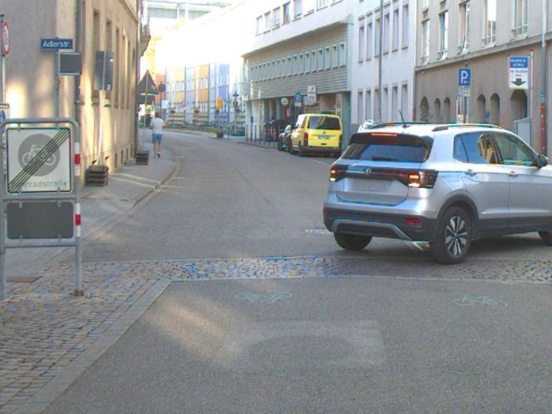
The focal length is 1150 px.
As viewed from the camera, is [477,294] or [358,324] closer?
[358,324]

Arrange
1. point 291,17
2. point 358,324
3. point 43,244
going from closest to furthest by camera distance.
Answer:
point 358,324 → point 43,244 → point 291,17

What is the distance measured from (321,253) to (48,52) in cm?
1040

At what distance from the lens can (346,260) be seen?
44.0 ft

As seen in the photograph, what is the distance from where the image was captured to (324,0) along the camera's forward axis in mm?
67234

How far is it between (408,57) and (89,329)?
37.9 meters

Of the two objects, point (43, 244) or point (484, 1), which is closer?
point (43, 244)

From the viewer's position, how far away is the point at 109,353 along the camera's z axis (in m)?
8.35

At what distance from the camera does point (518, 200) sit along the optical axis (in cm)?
1422

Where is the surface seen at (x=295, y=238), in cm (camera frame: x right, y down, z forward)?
(27, 41, 1558)

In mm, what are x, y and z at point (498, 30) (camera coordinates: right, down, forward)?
(6133, -4639, 31219)

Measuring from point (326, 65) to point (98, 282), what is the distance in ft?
175

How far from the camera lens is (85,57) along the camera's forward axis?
1048 inches

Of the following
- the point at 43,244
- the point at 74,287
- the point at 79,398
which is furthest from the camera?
the point at 43,244

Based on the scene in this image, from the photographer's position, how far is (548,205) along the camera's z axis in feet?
48.3

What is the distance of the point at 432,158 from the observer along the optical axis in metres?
13.2

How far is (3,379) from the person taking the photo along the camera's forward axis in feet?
24.7

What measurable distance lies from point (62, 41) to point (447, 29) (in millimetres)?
20123

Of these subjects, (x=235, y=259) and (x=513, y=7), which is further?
(x=513, y=7)

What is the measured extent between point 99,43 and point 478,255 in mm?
17733

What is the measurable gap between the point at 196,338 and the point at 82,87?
56.0 ft

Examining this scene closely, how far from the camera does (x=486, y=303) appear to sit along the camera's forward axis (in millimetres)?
10309

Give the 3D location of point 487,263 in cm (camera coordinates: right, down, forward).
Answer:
(247, 64, 1336)
